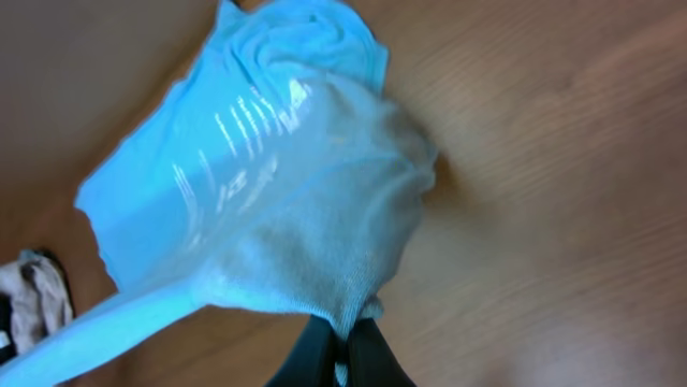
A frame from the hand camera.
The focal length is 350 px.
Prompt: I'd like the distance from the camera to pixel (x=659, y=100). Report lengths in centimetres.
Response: 33.1cm

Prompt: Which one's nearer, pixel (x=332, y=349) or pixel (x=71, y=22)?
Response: pixel (x=332, y=349)

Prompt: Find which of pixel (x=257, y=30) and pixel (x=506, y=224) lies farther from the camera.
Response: pixel (x=257, y=30)

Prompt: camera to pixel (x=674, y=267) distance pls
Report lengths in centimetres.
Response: 32.6cm

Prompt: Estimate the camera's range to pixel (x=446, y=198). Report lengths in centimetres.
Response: 41.4cm

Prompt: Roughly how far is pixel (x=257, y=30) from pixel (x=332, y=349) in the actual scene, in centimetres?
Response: 51.3cm

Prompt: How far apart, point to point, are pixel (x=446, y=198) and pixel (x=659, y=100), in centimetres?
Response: 22.0cm

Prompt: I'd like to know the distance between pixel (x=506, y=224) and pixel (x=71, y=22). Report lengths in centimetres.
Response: 58.7cm

